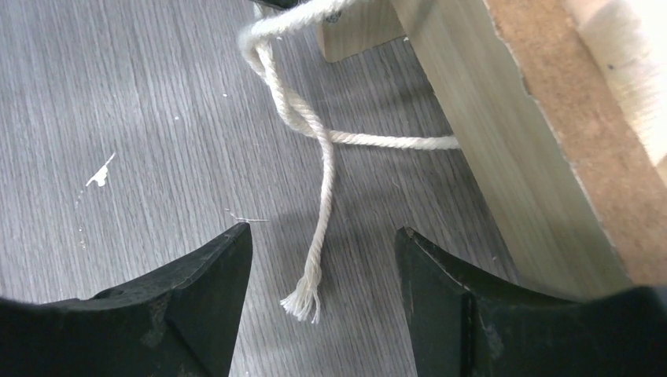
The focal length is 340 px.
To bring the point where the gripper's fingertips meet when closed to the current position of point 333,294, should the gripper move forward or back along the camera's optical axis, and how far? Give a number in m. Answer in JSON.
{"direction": "forward", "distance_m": 0.025}

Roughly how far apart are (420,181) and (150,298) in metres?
0.142

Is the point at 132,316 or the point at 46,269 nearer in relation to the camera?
the point at 132,316

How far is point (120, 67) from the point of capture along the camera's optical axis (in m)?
0.198

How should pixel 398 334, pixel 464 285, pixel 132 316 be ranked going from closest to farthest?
pixel 132 316, pixel 464 285, pixel 398 334

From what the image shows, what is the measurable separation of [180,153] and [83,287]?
8.8 centimetres

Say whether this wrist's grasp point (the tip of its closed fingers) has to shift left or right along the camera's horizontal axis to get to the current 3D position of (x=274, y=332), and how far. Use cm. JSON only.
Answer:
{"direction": "left", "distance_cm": 2.5}

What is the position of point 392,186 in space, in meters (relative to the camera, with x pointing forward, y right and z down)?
(0.181, 0.034, -0.003)

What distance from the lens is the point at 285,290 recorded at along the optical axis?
176mm

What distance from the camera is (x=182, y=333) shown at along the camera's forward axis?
80 millimetres

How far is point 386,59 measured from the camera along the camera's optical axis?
0.627ft

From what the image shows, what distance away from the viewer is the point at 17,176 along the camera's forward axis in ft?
0.629

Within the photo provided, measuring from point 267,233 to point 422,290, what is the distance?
0.096m

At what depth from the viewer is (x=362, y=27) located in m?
0.171

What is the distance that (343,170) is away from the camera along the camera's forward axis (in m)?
0.183

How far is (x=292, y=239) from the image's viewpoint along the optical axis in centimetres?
18.0

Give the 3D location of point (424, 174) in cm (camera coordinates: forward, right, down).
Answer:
(18.1, 5.1, -1.0)

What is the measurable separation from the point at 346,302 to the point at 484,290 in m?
0.107

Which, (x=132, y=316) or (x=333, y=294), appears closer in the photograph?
(x=132, y=316)

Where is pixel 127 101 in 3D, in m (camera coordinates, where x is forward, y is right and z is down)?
(0.195, -0.117, -0.053)

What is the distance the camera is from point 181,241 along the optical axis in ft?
0.598

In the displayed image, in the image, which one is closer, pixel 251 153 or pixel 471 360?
pixel 471 360

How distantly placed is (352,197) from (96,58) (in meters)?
0.172

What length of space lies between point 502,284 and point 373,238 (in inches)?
3.81

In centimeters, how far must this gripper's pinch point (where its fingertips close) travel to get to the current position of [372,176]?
5.0

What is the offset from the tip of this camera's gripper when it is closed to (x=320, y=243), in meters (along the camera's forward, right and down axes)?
(0.029, -0.002, 0.009)

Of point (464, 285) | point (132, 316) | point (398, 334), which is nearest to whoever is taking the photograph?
point (132, 316)
